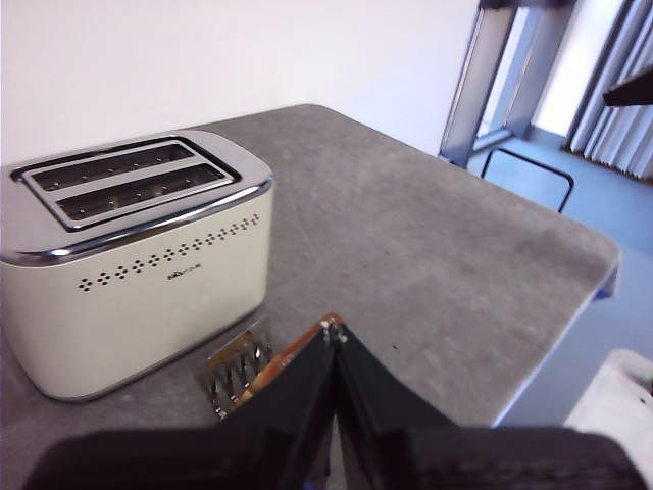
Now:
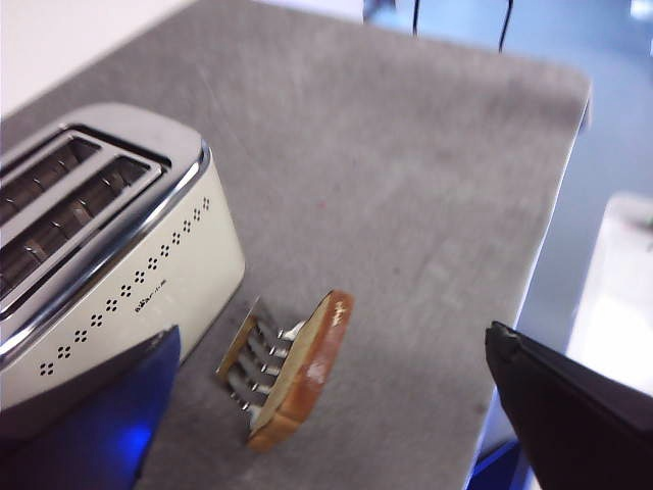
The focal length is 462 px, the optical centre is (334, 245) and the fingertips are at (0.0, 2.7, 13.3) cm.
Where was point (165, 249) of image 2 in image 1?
[211, 238]
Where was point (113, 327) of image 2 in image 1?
[147, 280]
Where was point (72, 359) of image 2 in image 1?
[107, 288]
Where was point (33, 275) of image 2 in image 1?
[107, 213]
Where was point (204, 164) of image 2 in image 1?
[264, 188]
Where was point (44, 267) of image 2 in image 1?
[118, 211]
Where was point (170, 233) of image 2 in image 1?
[220, 227]
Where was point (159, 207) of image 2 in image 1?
[218, 203]
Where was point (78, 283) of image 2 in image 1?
[137, 229]
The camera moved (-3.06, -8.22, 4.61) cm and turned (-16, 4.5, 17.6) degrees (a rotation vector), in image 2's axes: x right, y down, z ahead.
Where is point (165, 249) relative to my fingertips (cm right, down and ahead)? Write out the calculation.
Same point in image 1: (211, 238)
Lens distortion: small
With the camera's turn undone = (211, 238) rotated by (16, -4.5, -17.6) degrees = (150, 152)
Shift in y = 152 - 249 = -97 px
Pixels from centre = 152 - 245 = -93 px
Depth = (focal length * move down - pixels from centre * move ahead) / shift = (462 * (-8.22) - (-93) * 4.61) / (-97) = (-3797.64 - (-428.73)) / (-97) = -3368.91 / (-97) = 34.7 cm
Right of the camera = (x - centre x) * depth / focal length = (165 - 334) * 34.7 / 462 = -12.7 cm
Down from the camera = (y - centre y) * depth / focal length = (249 - 245) * 34.7 / 462 = 0.3 cm
Offset = (right, down, depth) - fingertips = (-12.7, 0.3, 34.7) - (0.0, 2.7, 13.3) = (-12.7, -2.4, 21.4) cm
Is that point where the fingertips would close? no
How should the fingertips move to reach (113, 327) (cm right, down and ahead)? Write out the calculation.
Same point in image 1: (147, 280)
Lens distortion: small
With the camera's turn undone = (147, 280) rotated by (16, -4.5, -17.6) degrees = (104, 214)
Shift in y = 214 - 327 = -113 px
Pixels from centre = 214 - 245 = -31 px
Depth = (focal length * move down - pixels from centre * move ahead) / shift = (462 * (-8.22) - (-31) * 4.61) / (-113) = (-3797.64 - (-142.91)) / (-113) = -3654.73 / (-113) = 32.3 cm
Right of the camera ≈ -15.3 cm
Down from the camera ≈ 5.7 cm
Offset = (right, down, depth) - fingertips = (-15.3, 5.7, 32.3) - (0.0, 2.7, 13.3) = (-15.3, 3.0, 19.0) cm
Is that point where the fingertips would close? no
